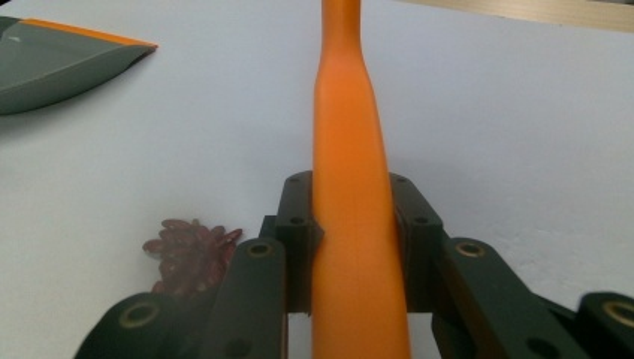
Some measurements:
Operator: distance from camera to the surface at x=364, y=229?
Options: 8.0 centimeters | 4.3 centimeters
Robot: 8.0 centimeters
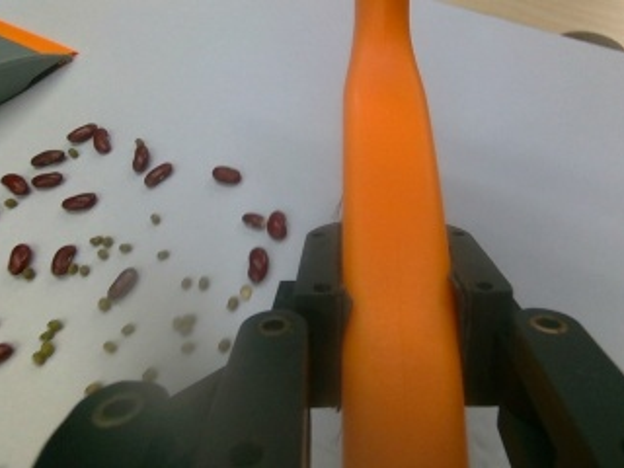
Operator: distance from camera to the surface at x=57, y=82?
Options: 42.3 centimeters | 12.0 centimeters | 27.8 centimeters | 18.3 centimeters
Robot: 27.8 centimeters
